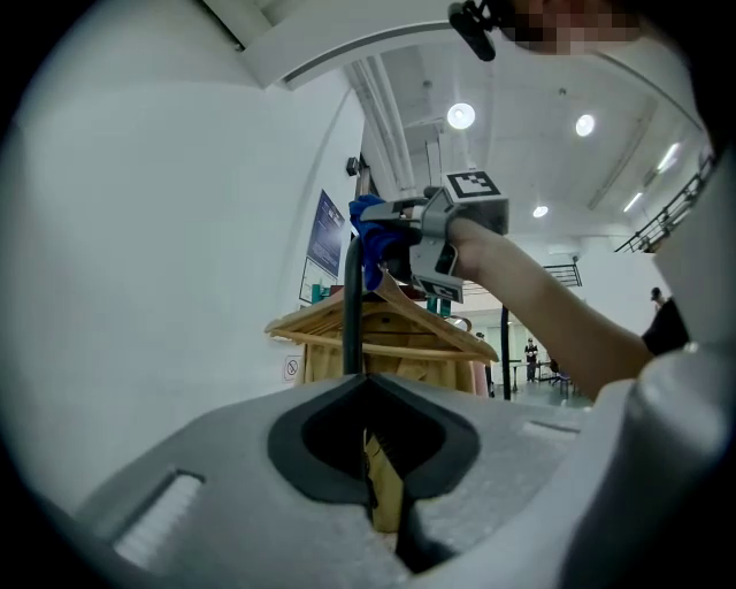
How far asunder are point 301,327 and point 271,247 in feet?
1.358

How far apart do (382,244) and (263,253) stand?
55.1 cm

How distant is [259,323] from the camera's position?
559mm

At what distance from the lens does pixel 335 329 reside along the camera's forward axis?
0.437 meters

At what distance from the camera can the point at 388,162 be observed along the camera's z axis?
9.883 feet

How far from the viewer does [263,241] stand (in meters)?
0.580

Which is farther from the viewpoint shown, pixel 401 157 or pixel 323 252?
pixel 401 157

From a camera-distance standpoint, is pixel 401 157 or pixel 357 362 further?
pixel 401 157

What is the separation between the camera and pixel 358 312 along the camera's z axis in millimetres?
212

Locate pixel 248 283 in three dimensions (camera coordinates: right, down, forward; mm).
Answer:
(-408, -31, 524)

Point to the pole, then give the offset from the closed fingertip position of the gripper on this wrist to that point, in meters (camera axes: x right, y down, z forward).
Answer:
(349, 311), offset (-0.032, -0.030, 0.101)

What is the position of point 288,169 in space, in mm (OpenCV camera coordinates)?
(-379, -580, 673)

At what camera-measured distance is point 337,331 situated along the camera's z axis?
0.448 meters

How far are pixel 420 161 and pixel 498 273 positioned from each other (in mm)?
4887

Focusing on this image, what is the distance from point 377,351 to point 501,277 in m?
0.212

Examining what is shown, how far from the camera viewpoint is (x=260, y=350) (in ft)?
1.818

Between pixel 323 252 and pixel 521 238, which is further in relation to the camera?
pixel 521 238

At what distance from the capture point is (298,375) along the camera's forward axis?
48.1 cm
